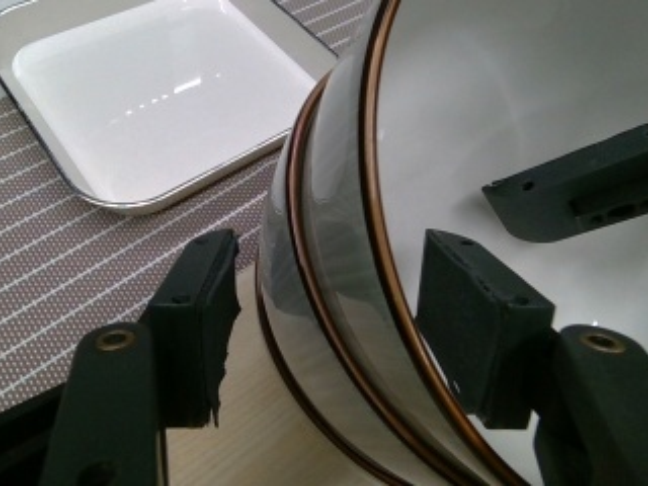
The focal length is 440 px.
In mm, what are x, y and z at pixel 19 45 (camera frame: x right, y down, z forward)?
(-165, -107, 225)

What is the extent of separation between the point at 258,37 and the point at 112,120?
103mm

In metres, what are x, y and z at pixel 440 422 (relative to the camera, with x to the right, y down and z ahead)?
(0.017, 0.026, 0.066)

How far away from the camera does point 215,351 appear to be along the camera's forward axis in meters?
0.082

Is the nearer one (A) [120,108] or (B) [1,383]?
(B) [1,383]

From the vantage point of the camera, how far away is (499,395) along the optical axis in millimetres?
75

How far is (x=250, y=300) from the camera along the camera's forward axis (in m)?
0.184

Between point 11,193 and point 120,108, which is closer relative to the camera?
point 11,193

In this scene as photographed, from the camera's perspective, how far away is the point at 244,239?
0.197 m

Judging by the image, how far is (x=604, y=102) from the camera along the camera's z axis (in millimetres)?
140

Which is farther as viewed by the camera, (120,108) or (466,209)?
(120,108)

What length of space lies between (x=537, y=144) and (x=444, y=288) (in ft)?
0.228

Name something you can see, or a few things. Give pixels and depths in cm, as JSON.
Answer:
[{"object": "bowl", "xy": [519, 92], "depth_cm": 12.3}, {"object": "plate", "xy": [144, 96], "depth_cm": 22.7}]

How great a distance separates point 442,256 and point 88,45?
0.243m

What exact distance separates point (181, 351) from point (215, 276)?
0.054ft

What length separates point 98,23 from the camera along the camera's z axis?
24.6 centimetres

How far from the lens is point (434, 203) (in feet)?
0.457

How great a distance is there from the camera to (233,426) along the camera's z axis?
160 mm
